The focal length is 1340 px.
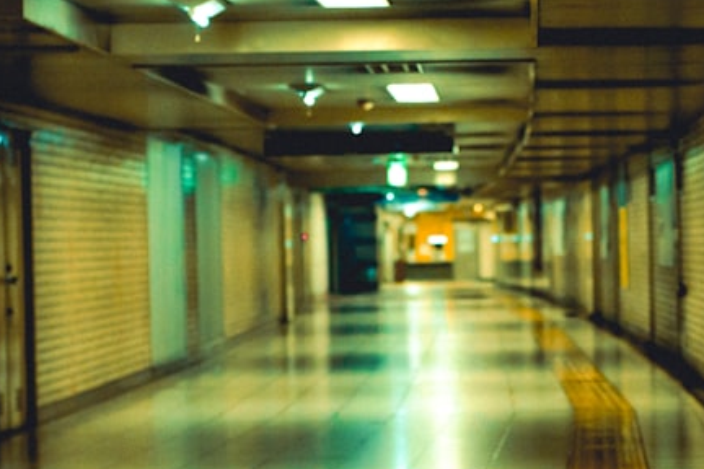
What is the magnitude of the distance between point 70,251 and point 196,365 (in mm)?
4872

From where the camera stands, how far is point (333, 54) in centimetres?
1027

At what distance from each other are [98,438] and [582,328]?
14.0m

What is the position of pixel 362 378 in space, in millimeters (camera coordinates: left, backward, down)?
(-126, -15666, 1690)

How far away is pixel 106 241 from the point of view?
49.2ft

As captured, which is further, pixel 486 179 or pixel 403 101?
pixel 486 179

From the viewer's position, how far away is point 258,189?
24.8m

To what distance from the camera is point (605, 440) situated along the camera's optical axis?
10257mm

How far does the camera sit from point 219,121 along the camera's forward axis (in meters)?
15.2

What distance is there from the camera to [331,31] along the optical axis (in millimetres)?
10121

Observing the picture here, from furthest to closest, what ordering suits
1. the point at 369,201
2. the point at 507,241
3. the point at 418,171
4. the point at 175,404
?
the point at 507,241 > the point at 369,201 > the point at 418,171 > the point at 175,404

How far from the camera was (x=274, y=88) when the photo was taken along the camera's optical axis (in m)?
13.7

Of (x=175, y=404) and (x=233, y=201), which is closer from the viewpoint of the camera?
(x=175, y=404)

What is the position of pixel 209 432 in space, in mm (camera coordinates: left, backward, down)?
(1211, -11527, 1694)

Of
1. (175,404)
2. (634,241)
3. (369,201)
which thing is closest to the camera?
(175,404)

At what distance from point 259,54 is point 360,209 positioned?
100ft

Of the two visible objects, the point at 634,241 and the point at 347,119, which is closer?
the point at 347,119

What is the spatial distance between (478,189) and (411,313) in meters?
7.10

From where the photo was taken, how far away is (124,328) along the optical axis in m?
15.5

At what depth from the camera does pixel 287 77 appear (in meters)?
12.3

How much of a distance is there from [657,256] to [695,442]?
856 centimetres

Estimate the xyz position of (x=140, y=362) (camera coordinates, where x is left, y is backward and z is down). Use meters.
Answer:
(2.48, -16.10, 1.52)

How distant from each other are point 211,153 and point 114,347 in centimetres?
563
